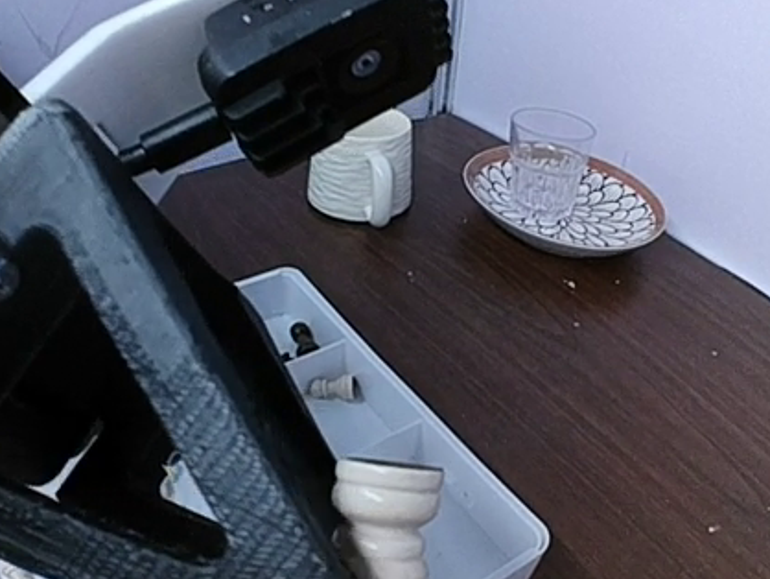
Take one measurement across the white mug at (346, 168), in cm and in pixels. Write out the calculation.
Actual size ~ 9.2 cm
Edges: (310, 168), (409, 168)
Size in pixels = 409 - 310 = 99 px
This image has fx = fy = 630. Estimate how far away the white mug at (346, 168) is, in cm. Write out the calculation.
Depth = focal length * actual size / size in pixels = 630 * 9.2 / 99 = 58.5 cm
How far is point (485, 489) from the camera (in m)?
0.31
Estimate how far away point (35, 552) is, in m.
0.07
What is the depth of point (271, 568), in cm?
6.9
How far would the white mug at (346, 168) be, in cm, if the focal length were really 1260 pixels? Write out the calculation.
Depth = focal length * actual size / size in pixels = 1260 * 9.2 / 99 = 117.1 cm
